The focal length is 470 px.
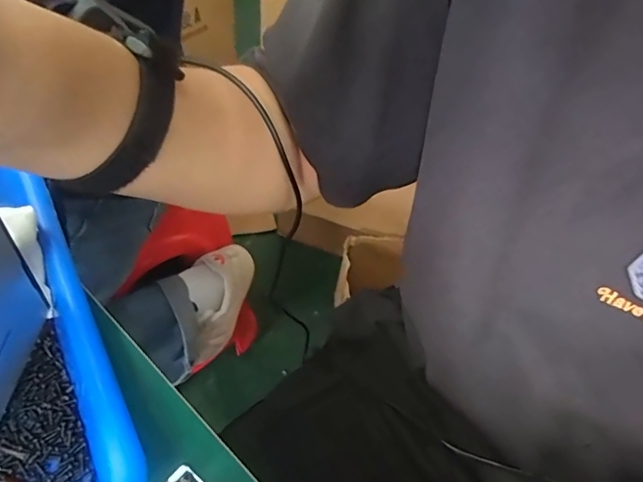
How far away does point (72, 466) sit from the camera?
7.35 inches

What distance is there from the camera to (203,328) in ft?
2.50

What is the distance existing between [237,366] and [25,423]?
2.839ft

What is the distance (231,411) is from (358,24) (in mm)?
887

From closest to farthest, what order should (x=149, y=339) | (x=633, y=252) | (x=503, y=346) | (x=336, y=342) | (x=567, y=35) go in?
(x=567, y=35), (x=633, y=252), (x=503, y=346), (x=336, y=342), (x=149, y=339)

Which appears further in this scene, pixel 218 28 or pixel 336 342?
pixel 218 28

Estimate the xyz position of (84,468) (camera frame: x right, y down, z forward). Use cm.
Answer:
(-10.2, 9.7, 18.7)

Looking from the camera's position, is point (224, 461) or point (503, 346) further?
point (503, 346)

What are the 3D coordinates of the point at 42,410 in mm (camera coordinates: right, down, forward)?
(-128, 77, 199)

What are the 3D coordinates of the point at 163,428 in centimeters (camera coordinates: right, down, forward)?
(-7.4, 8.7, 20.7)

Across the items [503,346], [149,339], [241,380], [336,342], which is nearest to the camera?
[503,346]

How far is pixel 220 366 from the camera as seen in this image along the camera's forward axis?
102.7 cm

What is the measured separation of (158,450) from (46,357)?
0.07m

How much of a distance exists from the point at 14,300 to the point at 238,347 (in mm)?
864

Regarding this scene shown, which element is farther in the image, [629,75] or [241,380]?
[241,380]

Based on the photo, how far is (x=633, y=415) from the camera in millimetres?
250

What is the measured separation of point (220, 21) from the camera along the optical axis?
2.19 metres

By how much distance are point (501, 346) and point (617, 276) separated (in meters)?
0.07

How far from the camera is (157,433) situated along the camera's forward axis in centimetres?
20.4

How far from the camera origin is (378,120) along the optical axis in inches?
10.76

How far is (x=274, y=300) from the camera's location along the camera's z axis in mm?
1140

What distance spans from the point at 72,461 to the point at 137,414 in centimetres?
3.2

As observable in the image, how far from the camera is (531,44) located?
202 mm
